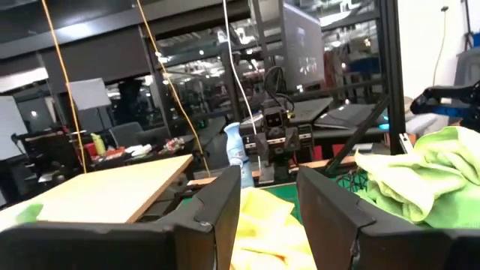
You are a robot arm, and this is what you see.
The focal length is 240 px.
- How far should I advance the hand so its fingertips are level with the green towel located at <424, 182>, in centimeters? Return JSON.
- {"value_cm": 20.2}
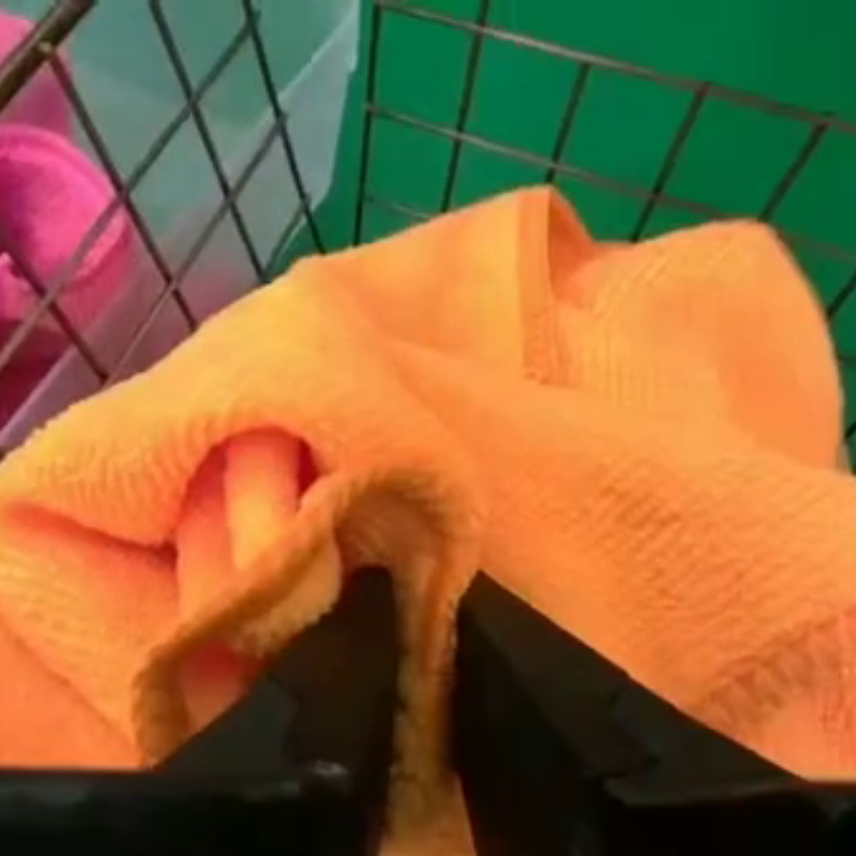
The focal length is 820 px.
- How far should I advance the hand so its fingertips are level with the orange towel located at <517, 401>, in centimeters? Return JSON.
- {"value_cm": 1.9}
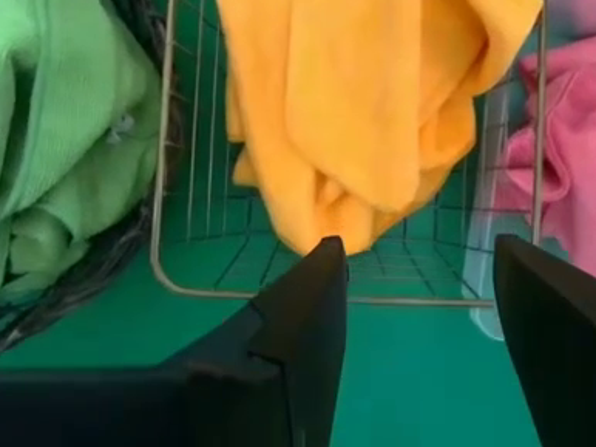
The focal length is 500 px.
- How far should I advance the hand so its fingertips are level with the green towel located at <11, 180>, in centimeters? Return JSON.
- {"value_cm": 15.5}
